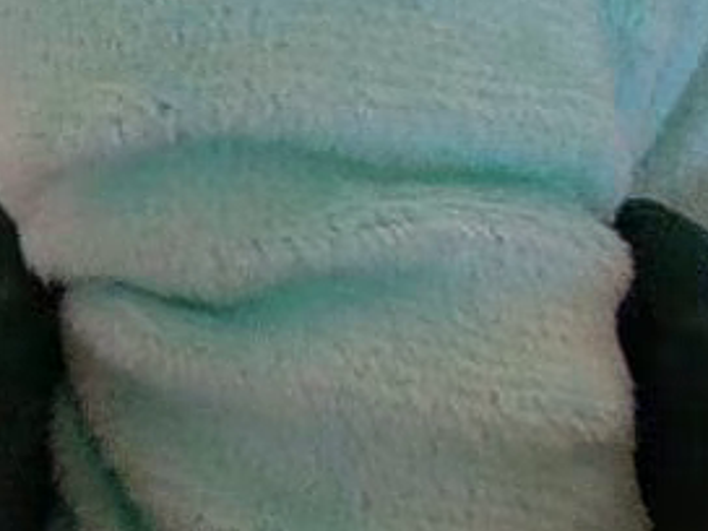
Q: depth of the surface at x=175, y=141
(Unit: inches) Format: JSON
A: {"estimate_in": 2.7}
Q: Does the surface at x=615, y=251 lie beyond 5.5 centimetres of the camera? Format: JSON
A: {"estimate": true}
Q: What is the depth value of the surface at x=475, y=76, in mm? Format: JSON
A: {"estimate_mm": 70}
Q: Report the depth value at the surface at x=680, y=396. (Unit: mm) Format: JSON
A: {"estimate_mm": 78}
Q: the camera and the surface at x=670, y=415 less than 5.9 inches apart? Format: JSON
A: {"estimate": true}
